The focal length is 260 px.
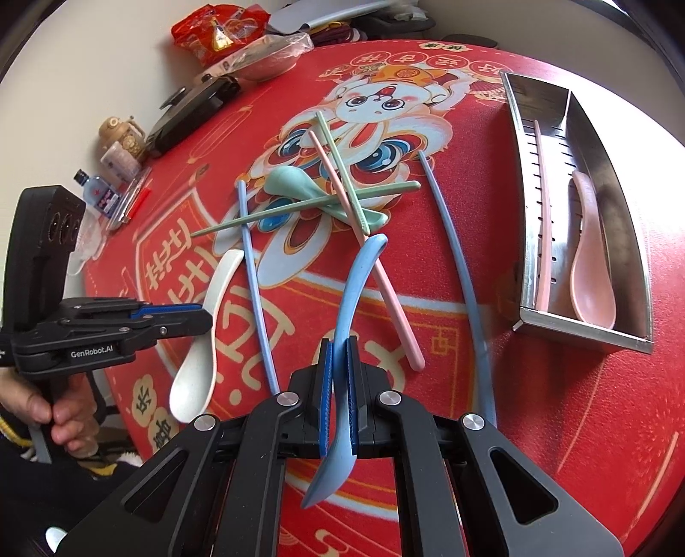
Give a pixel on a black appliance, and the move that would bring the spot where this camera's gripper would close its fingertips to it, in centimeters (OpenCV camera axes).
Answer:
(188, 111), offset (-32.0, -40.6, 27.9)

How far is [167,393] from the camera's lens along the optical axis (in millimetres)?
186

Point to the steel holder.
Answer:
(582, 329)

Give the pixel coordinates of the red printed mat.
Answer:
[557,407]

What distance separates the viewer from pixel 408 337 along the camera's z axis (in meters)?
0.139

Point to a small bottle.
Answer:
[96, 190]

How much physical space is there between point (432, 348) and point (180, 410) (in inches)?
6.96

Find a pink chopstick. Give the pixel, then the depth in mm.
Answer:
[545,214], 143 mm

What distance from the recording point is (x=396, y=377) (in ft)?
0.458

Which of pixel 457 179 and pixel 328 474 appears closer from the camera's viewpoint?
pixel 328 474

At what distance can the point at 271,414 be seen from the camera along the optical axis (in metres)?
0.071

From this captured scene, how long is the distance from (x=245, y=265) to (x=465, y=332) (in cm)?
16.9

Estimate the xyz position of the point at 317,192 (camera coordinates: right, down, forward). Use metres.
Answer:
(-0.016, -0.075, 0.206)

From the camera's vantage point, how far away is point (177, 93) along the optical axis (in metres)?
0.415

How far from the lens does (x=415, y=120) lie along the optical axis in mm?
225

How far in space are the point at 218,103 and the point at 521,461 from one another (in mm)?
672

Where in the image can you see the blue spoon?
[355, 282]

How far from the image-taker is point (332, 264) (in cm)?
18.4

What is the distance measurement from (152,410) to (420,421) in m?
0.246

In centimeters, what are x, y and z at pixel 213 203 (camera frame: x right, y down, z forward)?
(-14.3, -9.4, 27.2)

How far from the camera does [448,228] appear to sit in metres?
0.161

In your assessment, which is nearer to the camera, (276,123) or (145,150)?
(276,123)

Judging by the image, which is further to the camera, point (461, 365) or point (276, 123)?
point (276, 123)
